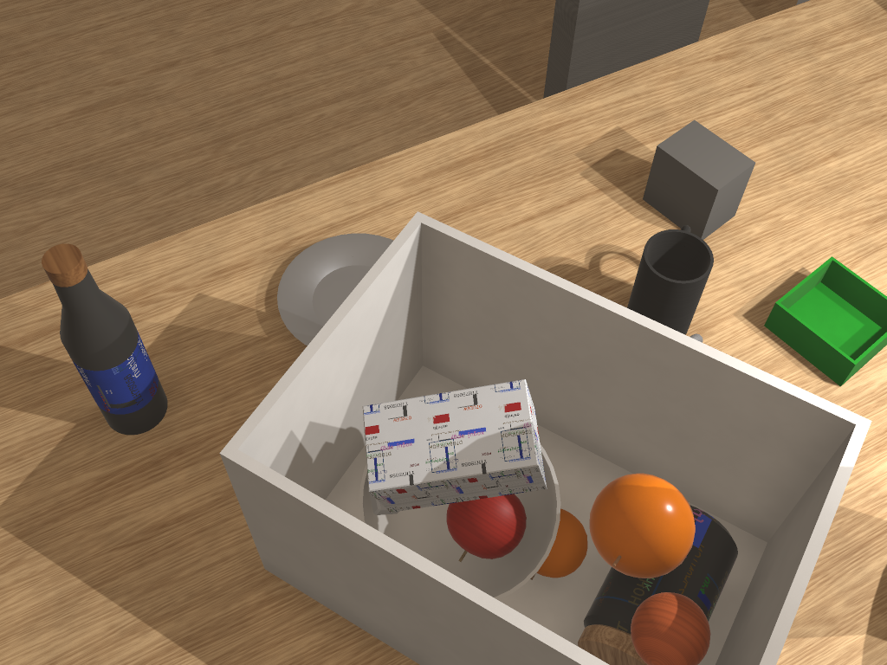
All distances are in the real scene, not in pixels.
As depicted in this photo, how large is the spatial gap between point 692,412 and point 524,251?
1.098ft

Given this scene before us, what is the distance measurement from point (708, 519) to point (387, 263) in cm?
33.2

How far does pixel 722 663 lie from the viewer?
75.6 cm

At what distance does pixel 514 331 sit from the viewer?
0.83 metres

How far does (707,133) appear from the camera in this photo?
3.410 feet

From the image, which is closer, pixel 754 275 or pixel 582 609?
pixel 582 609

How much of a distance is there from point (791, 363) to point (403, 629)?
1.602ft

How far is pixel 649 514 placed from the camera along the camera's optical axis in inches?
27.79

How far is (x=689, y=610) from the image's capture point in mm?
685

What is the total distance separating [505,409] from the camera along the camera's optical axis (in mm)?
699

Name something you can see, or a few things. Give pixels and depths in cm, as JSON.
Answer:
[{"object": "tray", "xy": [833, 318], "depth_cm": 100.2}, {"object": "box", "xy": [453, 447], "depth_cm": 69.5}]

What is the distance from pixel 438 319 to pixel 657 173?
0.34m

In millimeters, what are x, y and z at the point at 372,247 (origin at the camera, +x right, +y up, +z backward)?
(-77, 92, -1038)

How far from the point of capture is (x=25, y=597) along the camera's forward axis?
0.83 m

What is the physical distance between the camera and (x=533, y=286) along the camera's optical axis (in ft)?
2.52

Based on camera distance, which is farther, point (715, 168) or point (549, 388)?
point (715, 168)

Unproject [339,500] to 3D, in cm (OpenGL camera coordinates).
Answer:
(-9.5, -15.4, -87.9)

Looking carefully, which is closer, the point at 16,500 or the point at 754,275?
the point at 16,500
